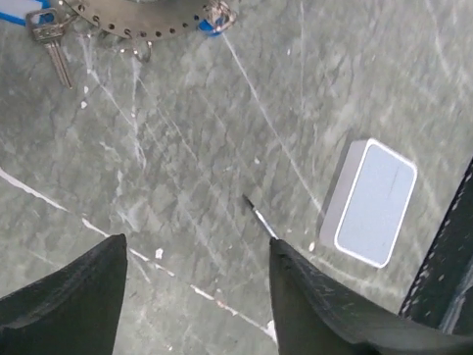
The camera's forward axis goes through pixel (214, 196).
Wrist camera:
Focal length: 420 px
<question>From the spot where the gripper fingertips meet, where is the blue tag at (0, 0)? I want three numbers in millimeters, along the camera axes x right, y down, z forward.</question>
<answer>(-133, -145, 123)</answer>
